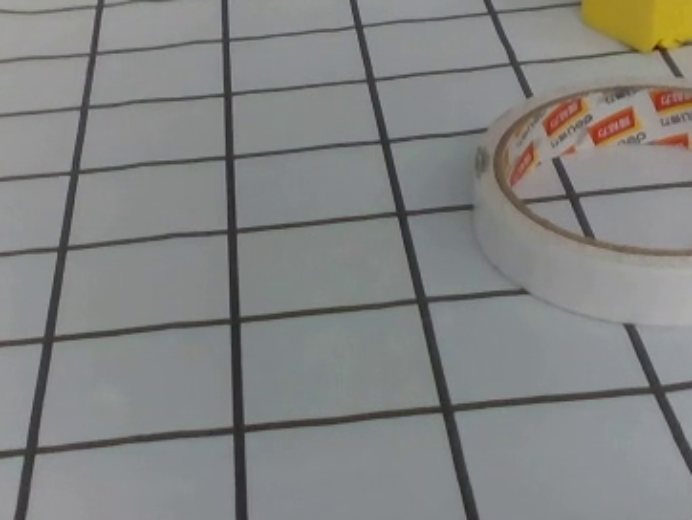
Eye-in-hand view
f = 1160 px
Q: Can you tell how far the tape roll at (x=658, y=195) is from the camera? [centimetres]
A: 36.9 cm
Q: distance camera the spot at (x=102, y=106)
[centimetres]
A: 43.7 cm
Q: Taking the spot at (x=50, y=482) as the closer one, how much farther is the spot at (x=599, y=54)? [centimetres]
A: 17.1 cm
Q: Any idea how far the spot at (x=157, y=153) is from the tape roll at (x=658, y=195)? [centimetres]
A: 16.8 cm
